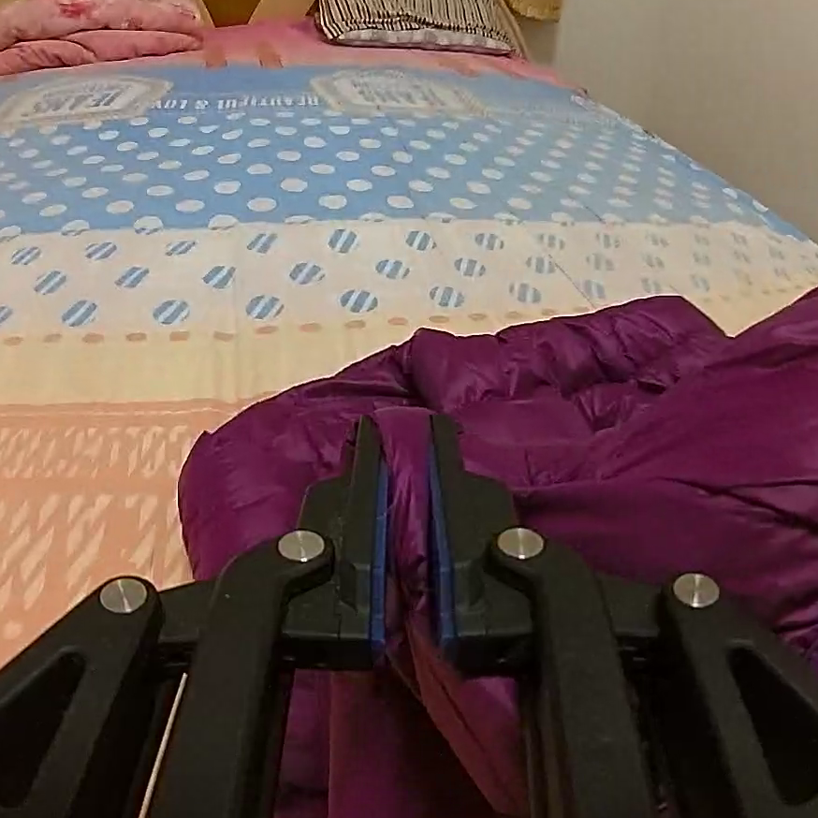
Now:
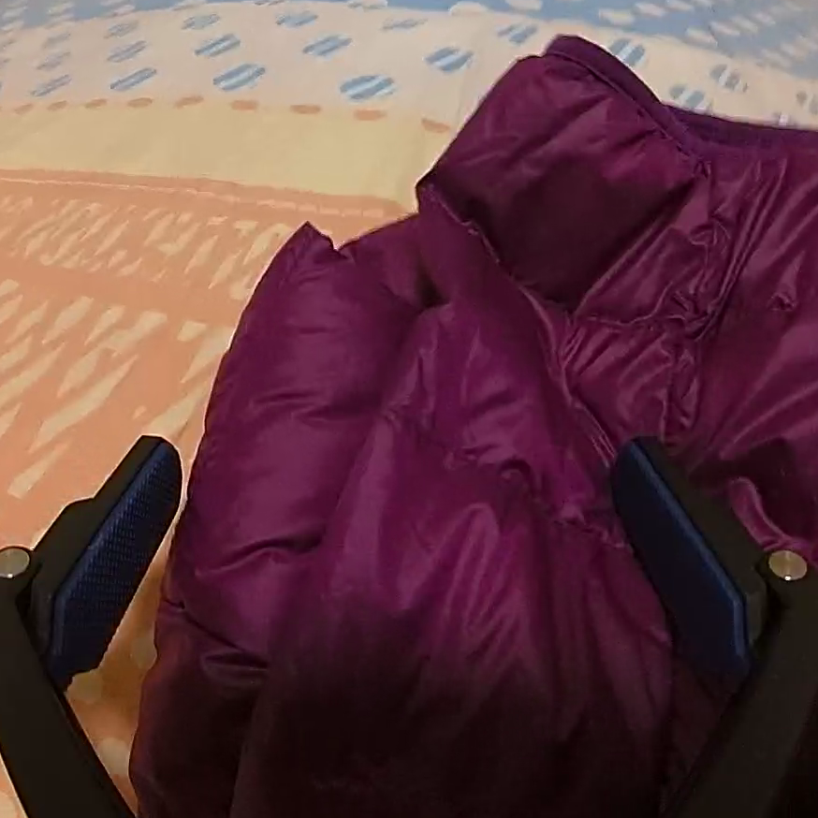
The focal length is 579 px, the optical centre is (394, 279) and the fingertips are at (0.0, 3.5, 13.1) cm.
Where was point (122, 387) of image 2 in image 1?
[105, 541]
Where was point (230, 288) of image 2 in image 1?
[142, 471]
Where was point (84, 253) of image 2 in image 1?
[35, 465]
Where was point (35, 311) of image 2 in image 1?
[21, 509]
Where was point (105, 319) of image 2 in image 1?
[74, 505]
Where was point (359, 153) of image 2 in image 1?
[183, 367]
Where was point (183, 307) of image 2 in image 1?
[120, 488]
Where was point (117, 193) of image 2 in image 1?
[36, 419]
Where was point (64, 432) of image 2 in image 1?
[83, 573]
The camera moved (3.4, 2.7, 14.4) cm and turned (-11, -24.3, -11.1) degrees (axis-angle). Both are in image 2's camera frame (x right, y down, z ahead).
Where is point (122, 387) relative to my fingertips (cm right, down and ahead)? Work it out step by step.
Same point in image 1: (105, 541)
Lens distortion: too large to triangulate
Depth by eye ≈ 15.3 cm
Right of the camera ≈ -7.9 cm
Down from the camera ≈ 3.2 cm
From the fingertips = (right, down, depth) - fingertips = (-7.9, 3.2, 15.3) - (0.0, 3.5, 13.1) = (-7.9, -0.3, 2.2) cm
Between the fingers? no
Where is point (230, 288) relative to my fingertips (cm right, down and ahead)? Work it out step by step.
Same point in image 1: (142, 471)
Lens distortion: too large to triangulate
Depth by eye ≈ 18.3 cm
Right of the camera = (x - centre x) · depth / focal length = (230 - 394) · 18.3 / 579 = -5.2 cm
Down from the camera = (y - centre y) · depth / focal length = (288 - 279) · 18.3 / 579 = 0.3 cm
From the fingertips = (right, down, depth) - fingertips = (-5.2, 0.3, 18.3) - (0.0, 3.5, 13.1) = (-5.2, -3.2, 5.2) cm
Between the fingers? no
